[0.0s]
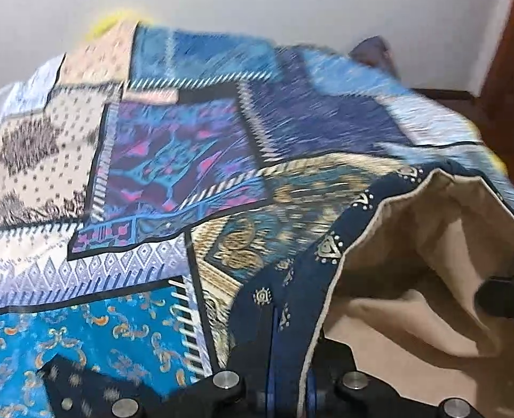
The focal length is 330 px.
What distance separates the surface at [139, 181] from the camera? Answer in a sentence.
From the viewpoint of this photo, the surface at [139, 181] is 37.5 cm away.

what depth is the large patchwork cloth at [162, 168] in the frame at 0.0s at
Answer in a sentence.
The large patchwork cloth at [162, 168] in the frame at 0.0s sits 38.8 cm from the camera.

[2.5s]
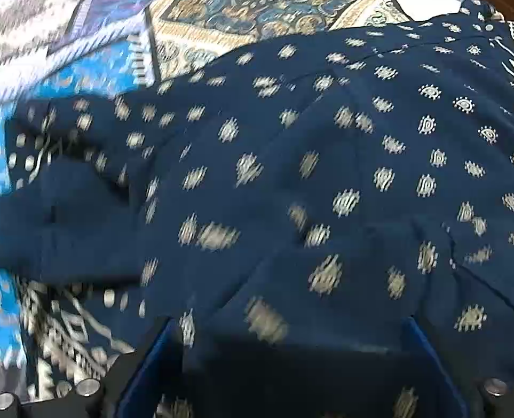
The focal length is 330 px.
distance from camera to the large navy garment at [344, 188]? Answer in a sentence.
Along the camera's viewing axis, the large navy garment at [344, 188] is 14.4 cm out.

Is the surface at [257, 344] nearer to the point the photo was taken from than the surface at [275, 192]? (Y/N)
Y.

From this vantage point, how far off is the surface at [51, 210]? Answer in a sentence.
The camera's distance to the surface at [51, 210] comes out to 18.4 cm.

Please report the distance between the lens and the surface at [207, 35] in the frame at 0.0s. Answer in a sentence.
In camera coordinates, the surface at [207, 35] in the frame at 0.0s has a depth of 57.3 cm.

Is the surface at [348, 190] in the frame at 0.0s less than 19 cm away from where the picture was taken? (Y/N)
N.

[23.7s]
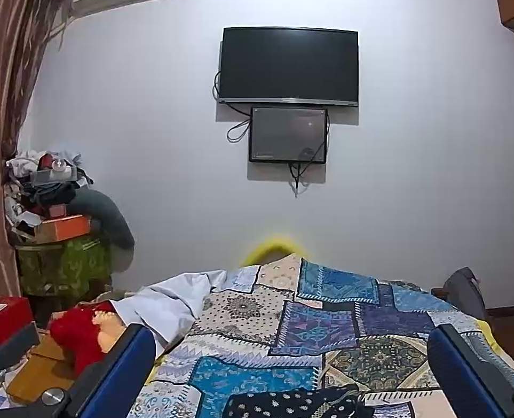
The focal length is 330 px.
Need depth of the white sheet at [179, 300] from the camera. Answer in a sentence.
The camera is separated from the white sheet at [179, 300] by 93.7 cm.

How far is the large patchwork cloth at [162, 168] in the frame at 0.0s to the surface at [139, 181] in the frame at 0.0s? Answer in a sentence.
The vector from the large patchwork cloth at [162, 168] in the frame at 0.0s to the surface at [139, 181] in the frame at 0.0s has a length of 3.3 cm.

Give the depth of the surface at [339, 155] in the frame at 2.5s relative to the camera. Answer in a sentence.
In camera coordinates, the surface at [339, 155] in the frame at 2.5s has a depth of 14.9 cm.

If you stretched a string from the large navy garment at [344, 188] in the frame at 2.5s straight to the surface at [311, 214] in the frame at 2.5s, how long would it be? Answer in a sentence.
Taking depth into account, the large navy garment at [344, 188] in the frame at 2.5s and the surface at [311, 214] in the frame at 2.5s are 2.0 cm apart.

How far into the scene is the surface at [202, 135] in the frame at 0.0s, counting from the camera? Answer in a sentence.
From the lens, the surface at [202, 135] in the frame at 0.0s is about 42.9 cm away.

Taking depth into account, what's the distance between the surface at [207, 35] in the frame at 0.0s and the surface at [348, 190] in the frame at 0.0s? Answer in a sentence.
The distance separating the surface at [207, 35] in the frame at 0.0s and the surface at [348, 190] in the frame at 0.0s is roughly 46.5 cm.

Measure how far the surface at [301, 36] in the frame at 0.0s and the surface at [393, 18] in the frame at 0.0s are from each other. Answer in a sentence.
In the real scene, the surface at [301, 36] in the frame at 0.0s and the surface at [393, 18] in the frame at 0.0s are separated by 52.9 cm, point to point.

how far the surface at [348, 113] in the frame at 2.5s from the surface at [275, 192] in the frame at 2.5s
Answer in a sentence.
The 3D distance between the surface at [348, 113] in the frame at 2.5s and the surface at [275, 192] in the frame at 2.5s comes to 5.7 cm.

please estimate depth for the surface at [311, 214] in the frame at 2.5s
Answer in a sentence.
Along the camera's viewing axis, the surface at [311, 214] in the frame at 2.5s is 13.9 cm out.

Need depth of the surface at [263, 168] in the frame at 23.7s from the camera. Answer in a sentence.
The depth of the surface at [263, 168] in the frame at 23.7s is 180.0 cm.

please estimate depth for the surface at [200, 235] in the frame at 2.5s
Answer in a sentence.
From where the picture was taken, the surface at [200, 235] in the frame at 2.5s is about 14.0 cm away.

